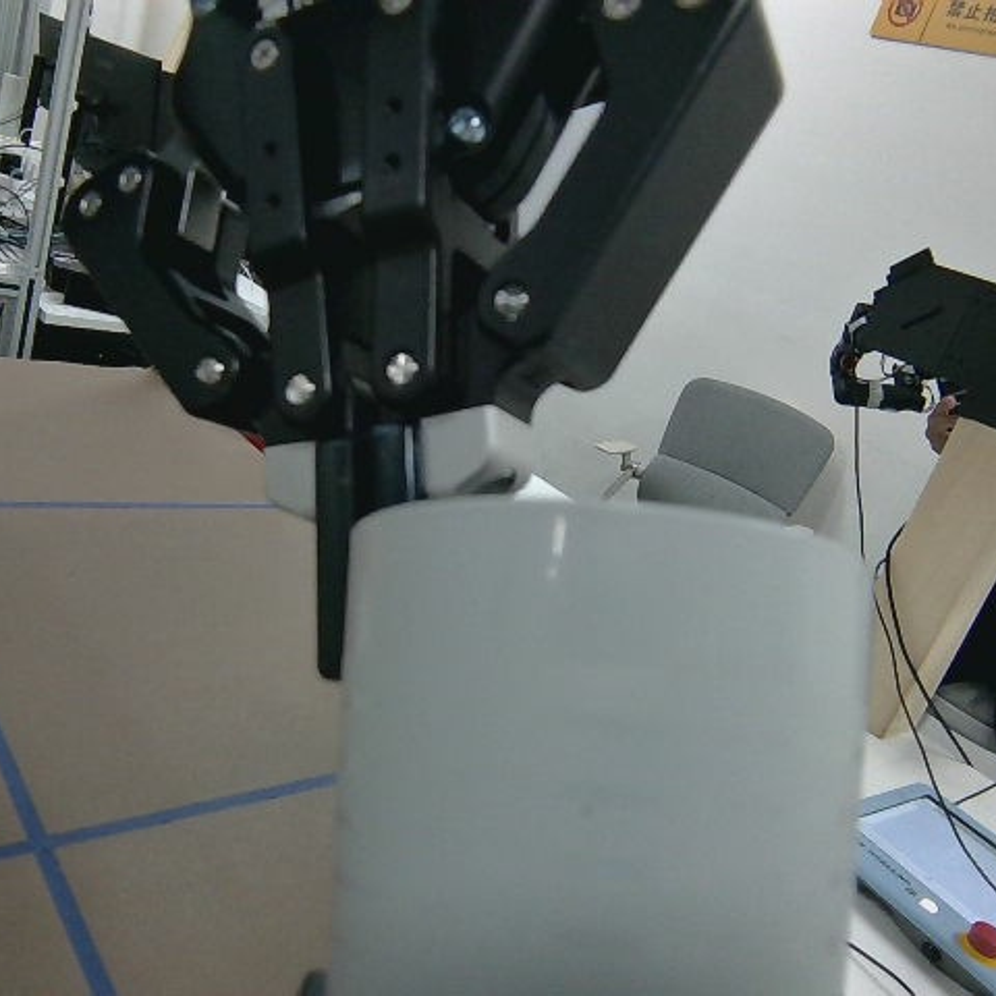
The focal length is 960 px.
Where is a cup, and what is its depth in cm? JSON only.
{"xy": [600, 772], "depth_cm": 10.6}
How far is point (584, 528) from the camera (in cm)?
11.0
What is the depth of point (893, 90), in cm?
248.7
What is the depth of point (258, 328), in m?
0.174
